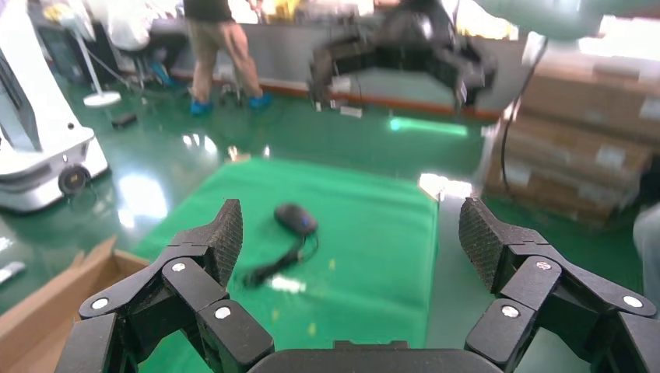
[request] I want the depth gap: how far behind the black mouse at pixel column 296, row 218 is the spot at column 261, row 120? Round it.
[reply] 8 feet.
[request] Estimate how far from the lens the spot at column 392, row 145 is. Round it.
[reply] 9 feet.
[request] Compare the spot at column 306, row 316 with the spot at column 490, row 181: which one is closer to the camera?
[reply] The spot at column 306, row 316.
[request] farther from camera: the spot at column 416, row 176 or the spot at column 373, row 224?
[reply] The spot at column 416, row 176.
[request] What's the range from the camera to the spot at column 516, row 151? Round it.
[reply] 6 feet.
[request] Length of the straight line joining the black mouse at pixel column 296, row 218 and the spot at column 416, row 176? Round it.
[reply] 6 feet.
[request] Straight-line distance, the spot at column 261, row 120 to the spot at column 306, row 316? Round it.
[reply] 9 feet.
